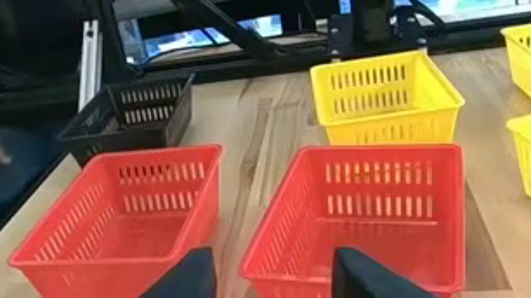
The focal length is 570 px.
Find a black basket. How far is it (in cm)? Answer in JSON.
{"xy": [143, 130], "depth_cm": 56.9}
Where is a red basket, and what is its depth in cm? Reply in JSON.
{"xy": [132, 217], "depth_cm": 49.2}
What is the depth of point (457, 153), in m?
0.378
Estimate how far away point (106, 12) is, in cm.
77.1
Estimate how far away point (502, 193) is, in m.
0.419
